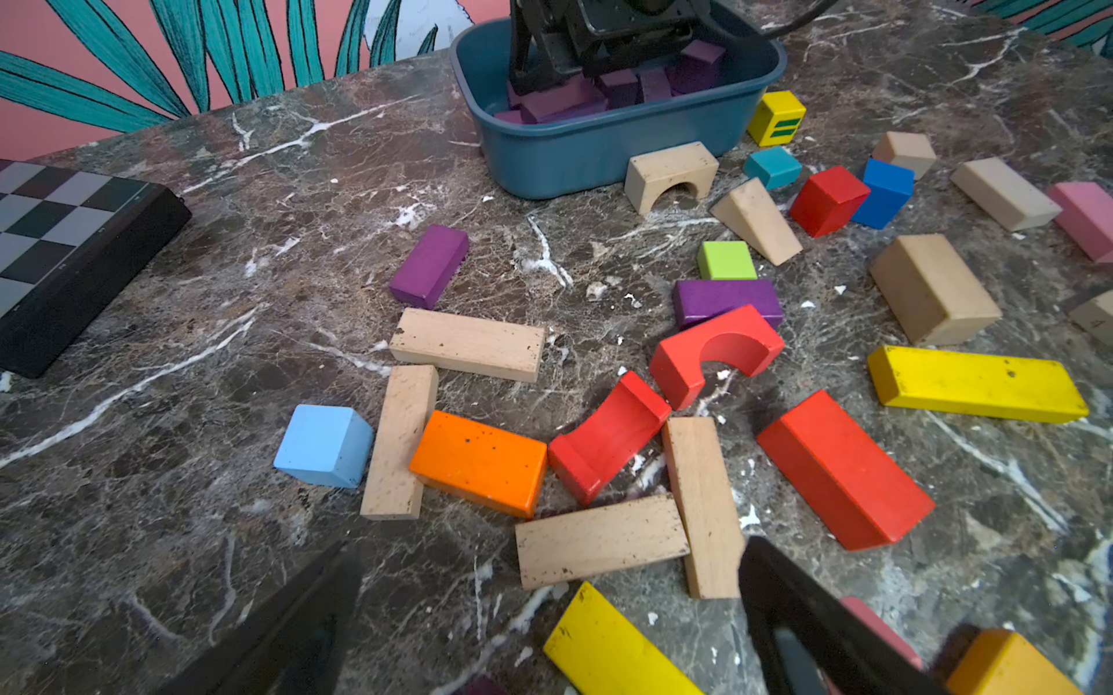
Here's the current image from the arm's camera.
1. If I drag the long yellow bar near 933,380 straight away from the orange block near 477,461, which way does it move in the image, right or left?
right
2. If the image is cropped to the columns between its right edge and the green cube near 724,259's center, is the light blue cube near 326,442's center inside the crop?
no
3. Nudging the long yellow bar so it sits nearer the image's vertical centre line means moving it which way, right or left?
left
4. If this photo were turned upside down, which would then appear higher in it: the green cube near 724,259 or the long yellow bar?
the long yellow bar
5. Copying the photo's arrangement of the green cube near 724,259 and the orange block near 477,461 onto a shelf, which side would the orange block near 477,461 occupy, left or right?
left
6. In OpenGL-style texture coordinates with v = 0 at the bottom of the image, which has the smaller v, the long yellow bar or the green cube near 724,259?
the long yellow bar
